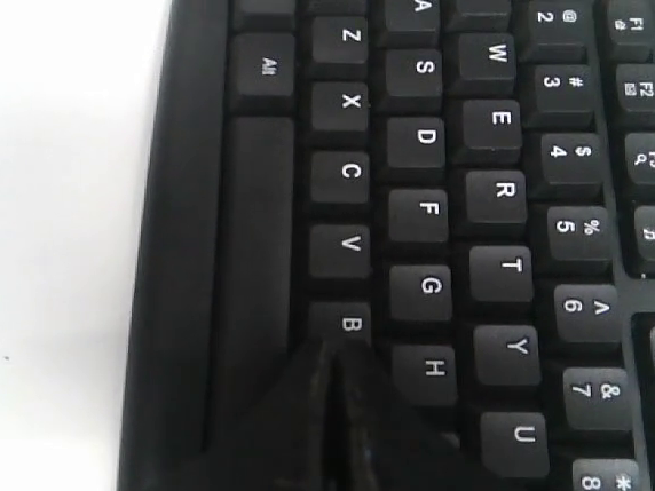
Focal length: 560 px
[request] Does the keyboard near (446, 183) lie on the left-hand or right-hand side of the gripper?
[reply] right
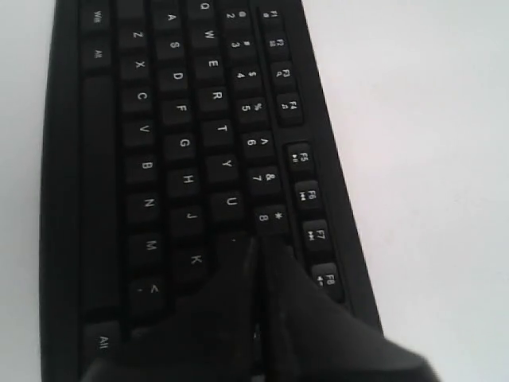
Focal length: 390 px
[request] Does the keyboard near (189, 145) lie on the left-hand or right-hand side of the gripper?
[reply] left
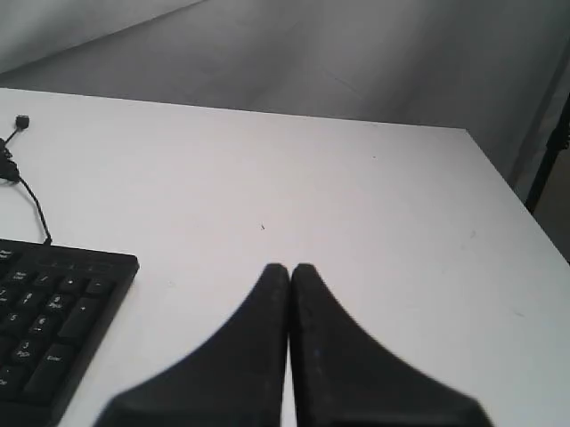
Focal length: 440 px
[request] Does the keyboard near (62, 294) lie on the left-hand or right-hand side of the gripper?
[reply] left
